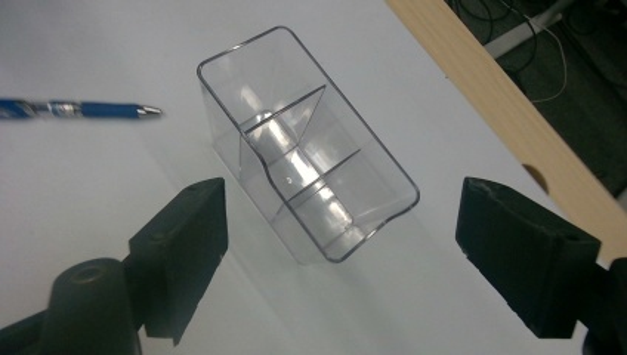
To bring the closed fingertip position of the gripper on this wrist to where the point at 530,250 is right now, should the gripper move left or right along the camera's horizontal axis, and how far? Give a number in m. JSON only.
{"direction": "right", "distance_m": 0.038}

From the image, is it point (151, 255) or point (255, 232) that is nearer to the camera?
point (151, 255)

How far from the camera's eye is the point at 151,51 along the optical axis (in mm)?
270

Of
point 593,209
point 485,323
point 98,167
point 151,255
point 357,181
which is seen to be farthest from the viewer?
point 593,209

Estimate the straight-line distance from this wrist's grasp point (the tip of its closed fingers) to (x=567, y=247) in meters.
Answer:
0.065

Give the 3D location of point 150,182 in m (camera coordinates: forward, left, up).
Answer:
(0.241, 0.122, -0.004)

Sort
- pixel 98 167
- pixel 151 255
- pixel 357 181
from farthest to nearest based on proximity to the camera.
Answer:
pixel 98 167 > pixel 357 181 > pixel 151 255

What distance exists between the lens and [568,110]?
1.279 metres

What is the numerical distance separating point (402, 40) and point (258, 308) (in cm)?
29.2

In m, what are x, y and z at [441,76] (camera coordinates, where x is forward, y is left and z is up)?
(0.332, -0.133, 0.104)

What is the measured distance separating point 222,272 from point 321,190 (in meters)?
0.100

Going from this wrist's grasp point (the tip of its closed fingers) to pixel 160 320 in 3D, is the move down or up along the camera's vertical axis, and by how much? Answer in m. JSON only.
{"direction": "down", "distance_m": 0.023}

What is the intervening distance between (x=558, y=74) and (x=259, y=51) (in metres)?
1.583

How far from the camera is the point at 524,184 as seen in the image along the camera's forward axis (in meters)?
0.316

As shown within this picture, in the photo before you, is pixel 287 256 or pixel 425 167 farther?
pixel 425 167

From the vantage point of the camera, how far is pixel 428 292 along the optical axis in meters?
0.265

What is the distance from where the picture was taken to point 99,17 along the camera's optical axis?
10.60 inches

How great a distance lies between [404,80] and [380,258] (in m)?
0.176

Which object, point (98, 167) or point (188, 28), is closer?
point (98, 167)

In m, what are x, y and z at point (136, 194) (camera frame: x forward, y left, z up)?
(0.236, 0.130, -0.013)

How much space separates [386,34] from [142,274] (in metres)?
0.335

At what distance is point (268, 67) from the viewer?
20.0 cm

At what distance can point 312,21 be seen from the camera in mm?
317

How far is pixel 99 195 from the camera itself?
0.231 meters

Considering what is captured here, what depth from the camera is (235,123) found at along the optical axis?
162 millimetres

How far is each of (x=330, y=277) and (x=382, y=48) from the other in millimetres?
230

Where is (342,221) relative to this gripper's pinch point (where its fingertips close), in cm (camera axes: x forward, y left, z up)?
(15.4, -1.6, -3.0)
